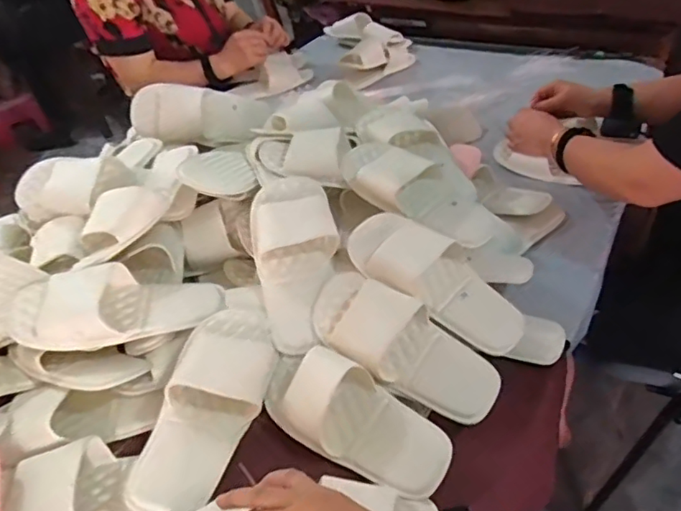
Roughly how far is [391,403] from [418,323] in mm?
96

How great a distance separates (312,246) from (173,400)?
233mm

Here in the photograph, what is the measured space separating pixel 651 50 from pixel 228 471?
3.824 ft

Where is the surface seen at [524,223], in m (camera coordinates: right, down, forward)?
(0.271, -0.047, 0.783)

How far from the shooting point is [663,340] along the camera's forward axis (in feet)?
2.544

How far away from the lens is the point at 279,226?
0.714 meters

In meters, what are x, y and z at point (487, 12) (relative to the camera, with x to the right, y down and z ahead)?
(0.355, -0.582, 1.304)

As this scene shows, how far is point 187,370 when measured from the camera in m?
0.602

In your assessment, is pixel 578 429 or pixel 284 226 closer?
pixel 284 226

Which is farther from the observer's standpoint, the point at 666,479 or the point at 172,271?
the point at 666,479

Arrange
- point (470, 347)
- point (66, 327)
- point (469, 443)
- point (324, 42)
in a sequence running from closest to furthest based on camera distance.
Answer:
point (469, 443)
point (470, 347)
point (66, 327)
point (324, 42)

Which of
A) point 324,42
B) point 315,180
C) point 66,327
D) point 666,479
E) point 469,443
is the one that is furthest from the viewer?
point 324,42

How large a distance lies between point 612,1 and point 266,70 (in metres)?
0.792

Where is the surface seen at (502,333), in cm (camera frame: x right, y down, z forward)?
(19.2, 9.3, 62.7)

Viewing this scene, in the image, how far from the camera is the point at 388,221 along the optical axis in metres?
0.681

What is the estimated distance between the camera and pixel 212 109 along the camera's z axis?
97.5 centimetres

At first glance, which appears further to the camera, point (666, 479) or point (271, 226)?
point (666, 479)

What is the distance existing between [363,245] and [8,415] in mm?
418

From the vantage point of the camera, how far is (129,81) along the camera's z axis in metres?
1.327

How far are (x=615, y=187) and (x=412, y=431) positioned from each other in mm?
425

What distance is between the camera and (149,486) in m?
0.551

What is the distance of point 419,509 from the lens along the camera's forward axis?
528 millimetres

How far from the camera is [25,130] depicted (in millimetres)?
2501
